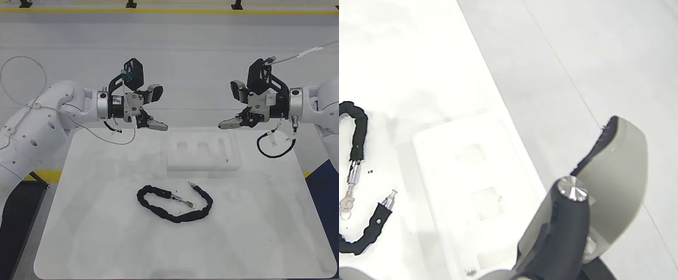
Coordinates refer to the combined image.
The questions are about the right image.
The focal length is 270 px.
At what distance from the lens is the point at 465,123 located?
531 millimetres

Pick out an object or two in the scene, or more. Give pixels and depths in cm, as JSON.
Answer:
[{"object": "metal barrel", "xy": [356, 172], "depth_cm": 47.1}, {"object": "key", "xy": [346, 208], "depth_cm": 44.8}]

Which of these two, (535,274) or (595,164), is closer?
(535,274)

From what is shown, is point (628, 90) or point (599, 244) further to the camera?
point (628, 90)

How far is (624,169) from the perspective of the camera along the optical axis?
9.2 centimetres

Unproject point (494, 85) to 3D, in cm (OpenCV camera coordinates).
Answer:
(-3.2, -12.2, 61.8)

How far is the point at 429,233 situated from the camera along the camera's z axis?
0.479 metres

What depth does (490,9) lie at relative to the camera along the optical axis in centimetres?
149.5

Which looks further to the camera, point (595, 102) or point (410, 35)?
point (595, 102)

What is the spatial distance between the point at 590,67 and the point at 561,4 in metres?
0.450

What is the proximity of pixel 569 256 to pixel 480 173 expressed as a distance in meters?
0.441

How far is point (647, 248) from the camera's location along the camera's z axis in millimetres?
1245

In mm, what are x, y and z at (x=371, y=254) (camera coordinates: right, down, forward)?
(-228, 196, 439)

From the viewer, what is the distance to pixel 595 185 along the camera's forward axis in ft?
0.291

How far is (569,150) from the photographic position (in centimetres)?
130.3

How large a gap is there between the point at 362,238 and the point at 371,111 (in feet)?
0.809

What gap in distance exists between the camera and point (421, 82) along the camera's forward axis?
0.574 metres

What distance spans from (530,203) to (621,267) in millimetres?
850
